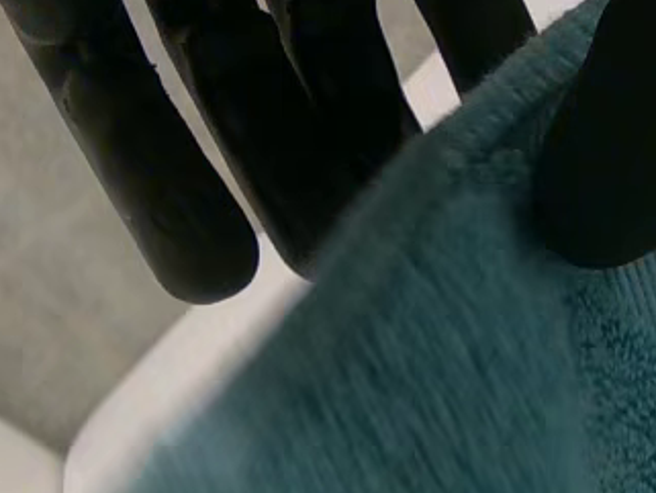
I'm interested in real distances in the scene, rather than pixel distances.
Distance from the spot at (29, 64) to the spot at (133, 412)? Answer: 27.1 centimetres
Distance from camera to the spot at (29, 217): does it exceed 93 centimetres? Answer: no
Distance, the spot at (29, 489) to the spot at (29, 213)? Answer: 20.8 centimetres
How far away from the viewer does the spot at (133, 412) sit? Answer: 63.1 centimetres
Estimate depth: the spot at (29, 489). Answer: 60.5 centimetres
